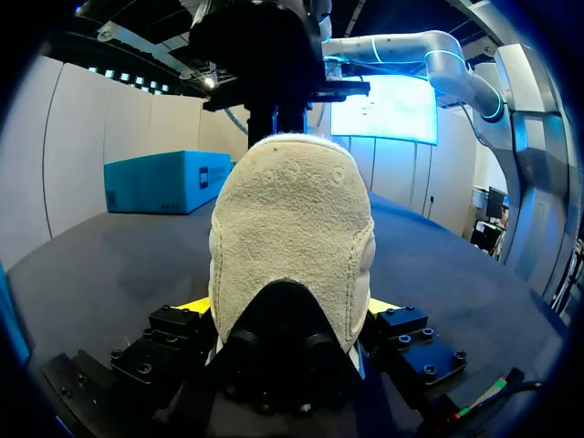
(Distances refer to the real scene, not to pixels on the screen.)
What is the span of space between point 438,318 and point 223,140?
2.71m

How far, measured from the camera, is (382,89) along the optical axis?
129.0 centimetres

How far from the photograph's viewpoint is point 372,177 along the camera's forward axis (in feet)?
6.72

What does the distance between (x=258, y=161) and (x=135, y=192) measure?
46.8 cm

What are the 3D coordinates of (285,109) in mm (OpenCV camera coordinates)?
(-4, -82, 122)

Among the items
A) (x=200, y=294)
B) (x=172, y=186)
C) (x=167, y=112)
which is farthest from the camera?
(x=167, y=112)

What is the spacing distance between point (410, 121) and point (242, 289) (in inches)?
71.01

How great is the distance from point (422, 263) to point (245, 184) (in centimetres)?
26.6

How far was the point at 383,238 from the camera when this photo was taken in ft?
1.01

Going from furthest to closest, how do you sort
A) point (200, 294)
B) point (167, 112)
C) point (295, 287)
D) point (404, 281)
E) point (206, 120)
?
point (206, 120) > point (167, 112) > point (404, 281) > point (200, 294) > point (295, 287)

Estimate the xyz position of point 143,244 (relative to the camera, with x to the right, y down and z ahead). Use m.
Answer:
(-0.224, 0.032, 0.233)

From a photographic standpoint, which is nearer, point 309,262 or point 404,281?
point 309,262

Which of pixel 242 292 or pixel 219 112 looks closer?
pixel 242 292

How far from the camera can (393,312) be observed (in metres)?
0.08

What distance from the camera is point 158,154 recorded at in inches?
12.96

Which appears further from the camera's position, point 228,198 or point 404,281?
point 404,281

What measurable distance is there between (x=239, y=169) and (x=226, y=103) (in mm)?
100

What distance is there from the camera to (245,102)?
12.5cm

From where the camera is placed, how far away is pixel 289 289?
0.203 feet

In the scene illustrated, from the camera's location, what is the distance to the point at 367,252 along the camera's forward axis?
0.07m

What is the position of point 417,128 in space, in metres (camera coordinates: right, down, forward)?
(1.071, -0.801, 1.217)

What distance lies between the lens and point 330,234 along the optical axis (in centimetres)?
6.8

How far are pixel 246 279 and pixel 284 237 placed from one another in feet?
0.07
